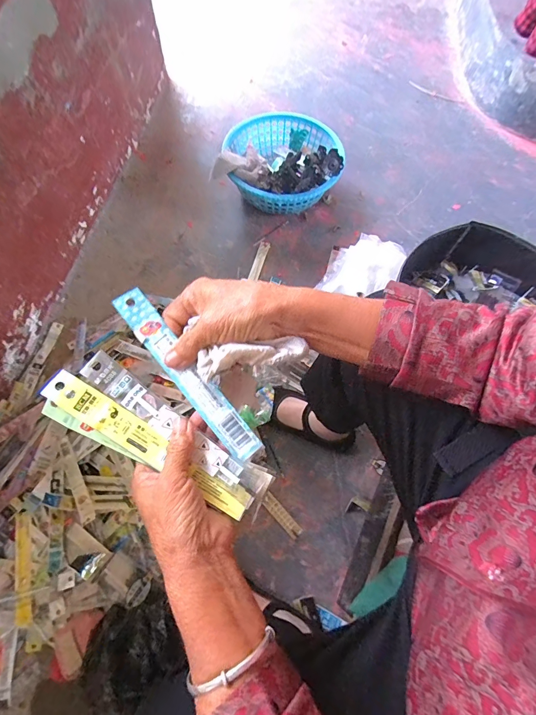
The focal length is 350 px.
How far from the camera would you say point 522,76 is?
111.6 centimetres

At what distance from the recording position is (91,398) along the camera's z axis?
291 mm

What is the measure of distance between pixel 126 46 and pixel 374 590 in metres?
1.368

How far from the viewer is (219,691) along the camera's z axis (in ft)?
0.717

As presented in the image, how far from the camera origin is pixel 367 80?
1.287 metres

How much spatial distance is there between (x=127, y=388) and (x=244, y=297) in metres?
0.127

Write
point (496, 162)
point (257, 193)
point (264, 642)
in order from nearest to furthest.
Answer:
point (264, 642), point (257, 193), point (496, 162)

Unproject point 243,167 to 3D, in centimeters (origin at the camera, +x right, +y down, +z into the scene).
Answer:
(-6.2, -49.1, 91.4)

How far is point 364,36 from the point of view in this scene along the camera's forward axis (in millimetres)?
1392

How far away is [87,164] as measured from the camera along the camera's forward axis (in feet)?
2.972

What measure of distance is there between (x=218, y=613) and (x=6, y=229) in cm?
79.6

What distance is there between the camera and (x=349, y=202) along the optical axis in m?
1.028

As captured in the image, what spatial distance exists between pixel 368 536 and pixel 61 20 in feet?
3.899

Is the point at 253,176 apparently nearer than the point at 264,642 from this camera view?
No

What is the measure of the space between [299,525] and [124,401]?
52.2cm

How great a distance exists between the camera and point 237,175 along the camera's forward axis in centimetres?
91.3

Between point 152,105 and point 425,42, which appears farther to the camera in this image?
point 425,42

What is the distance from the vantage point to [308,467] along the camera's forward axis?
73.2 cm

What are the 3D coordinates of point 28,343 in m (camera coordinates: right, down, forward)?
(-0.548, -0.032, 0.810)

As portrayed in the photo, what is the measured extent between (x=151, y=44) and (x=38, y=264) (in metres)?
0.825

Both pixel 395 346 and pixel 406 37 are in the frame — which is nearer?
pixel 395 346

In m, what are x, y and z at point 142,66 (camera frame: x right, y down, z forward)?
(-0.379, -0.875, 1.067)

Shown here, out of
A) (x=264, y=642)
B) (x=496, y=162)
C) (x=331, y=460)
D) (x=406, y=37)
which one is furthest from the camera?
(x=406, y=37)
